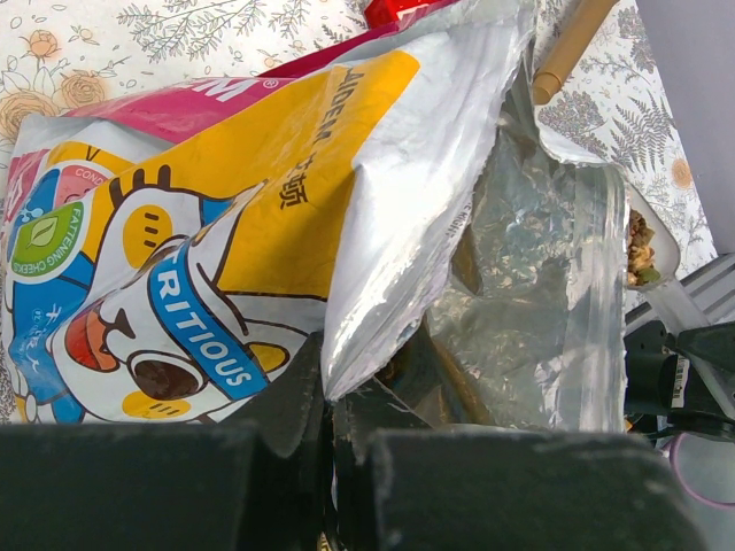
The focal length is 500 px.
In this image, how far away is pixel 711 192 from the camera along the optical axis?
2.305ft

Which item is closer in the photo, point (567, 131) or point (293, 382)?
point (293, 382)

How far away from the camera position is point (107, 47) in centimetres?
34.7

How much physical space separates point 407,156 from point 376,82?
28 millimetres

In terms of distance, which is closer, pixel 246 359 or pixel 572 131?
pixel 246 359

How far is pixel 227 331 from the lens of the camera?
147mm

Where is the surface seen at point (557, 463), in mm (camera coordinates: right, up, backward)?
(12, -12, -33)

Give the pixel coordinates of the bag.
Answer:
[192, 230]

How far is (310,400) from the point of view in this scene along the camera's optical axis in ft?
0.297

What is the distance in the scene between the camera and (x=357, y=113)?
0.125 metres

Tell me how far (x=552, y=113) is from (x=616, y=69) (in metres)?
0.143

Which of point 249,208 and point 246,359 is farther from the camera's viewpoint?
point 246,359

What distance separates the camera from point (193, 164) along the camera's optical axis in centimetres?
17.4

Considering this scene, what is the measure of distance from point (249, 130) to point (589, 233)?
15.2cm

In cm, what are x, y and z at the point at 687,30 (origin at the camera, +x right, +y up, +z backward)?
(41.1, 31.5, -65.9)

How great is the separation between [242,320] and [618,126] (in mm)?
619

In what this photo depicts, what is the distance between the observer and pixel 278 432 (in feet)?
0.242

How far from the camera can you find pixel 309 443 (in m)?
0.067
